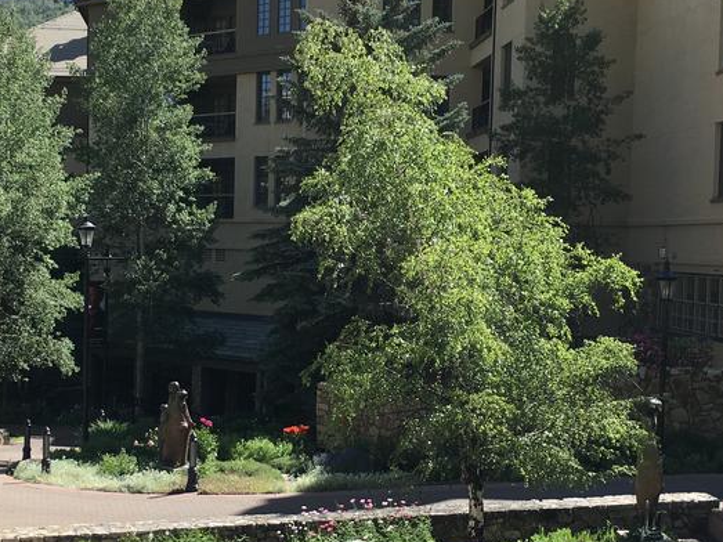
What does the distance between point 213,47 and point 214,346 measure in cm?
1245

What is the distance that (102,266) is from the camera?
29695 mm

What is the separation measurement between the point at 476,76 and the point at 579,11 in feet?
25.4

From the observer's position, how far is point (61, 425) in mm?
28297

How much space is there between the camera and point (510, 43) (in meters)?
29.7

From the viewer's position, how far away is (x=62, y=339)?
26261mm

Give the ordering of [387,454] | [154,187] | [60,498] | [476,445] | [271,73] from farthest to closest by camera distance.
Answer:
1. [271,73]
2. [154,187]
3. [387,454]
4. [60,498]
5. [476,445]

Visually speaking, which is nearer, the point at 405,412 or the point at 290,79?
the point at 405,412

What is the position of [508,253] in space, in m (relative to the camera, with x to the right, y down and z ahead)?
(1.85, -0.22, 13.23)

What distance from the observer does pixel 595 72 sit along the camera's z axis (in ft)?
86.1

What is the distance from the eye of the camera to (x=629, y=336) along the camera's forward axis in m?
23.1

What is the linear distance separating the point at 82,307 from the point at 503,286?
16.4 meters

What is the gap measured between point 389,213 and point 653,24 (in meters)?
17.9

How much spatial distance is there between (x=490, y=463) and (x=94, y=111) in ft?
65.6

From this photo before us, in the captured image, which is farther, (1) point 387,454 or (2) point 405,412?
(1) point 387,454

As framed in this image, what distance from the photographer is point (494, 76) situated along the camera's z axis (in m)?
30.4

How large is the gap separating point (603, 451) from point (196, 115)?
2652 centimetres

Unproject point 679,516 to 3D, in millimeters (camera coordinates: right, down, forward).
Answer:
(4877, 3780, 16096)

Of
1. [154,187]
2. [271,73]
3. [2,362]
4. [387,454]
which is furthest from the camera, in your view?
[271,73]

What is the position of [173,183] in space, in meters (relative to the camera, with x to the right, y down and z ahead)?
(-5.49, -2.56, 29.81)

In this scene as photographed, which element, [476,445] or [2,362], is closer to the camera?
[476,445]

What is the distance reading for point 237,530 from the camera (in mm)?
14748

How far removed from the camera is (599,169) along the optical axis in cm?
2860
